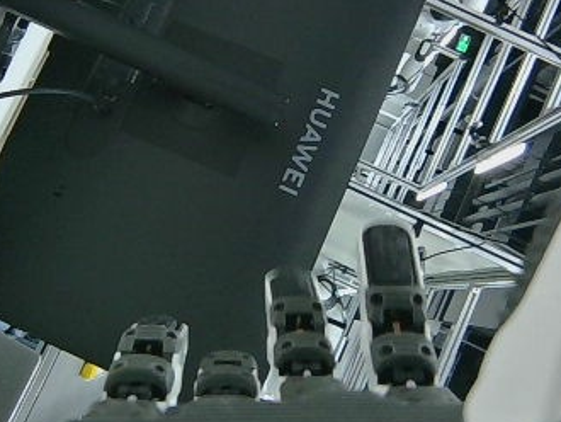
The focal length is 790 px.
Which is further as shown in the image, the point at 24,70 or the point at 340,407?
the point at 24,70

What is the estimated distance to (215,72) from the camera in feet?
2.171

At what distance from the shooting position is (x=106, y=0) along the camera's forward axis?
29.77 inches

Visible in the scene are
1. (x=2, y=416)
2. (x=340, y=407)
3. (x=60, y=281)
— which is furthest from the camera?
(x=2, y=416)

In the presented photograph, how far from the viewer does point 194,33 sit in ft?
2.459

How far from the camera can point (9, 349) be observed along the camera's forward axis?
0.818 metres

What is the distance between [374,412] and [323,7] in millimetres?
669

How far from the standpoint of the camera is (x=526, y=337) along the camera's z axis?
0.103 metres

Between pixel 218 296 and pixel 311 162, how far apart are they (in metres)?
0.149

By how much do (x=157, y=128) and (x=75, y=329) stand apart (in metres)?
0.199

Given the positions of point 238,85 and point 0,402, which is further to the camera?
point 0,402

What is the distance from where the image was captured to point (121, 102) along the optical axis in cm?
73.9

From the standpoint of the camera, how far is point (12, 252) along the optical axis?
726mm

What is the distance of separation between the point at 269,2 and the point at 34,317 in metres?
0.370

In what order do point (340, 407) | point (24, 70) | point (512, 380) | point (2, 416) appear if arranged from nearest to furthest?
point (512, 380)
point (340, 407)
point (2, 416)
point (24, 70)

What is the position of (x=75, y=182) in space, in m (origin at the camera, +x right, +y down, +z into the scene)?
(-0.192, -0.026, 0.730)

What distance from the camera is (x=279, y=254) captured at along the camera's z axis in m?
0.715

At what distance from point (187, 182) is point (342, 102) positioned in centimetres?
16.2

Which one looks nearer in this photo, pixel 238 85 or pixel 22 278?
pixel 238 85

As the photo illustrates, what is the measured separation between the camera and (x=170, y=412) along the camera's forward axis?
0.137 metres

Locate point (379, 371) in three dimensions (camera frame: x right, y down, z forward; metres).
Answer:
(0.024, 0.039, 0.198)

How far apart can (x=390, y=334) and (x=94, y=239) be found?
55.1 cm

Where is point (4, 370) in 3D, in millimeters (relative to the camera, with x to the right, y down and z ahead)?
(-287, 165, 813)
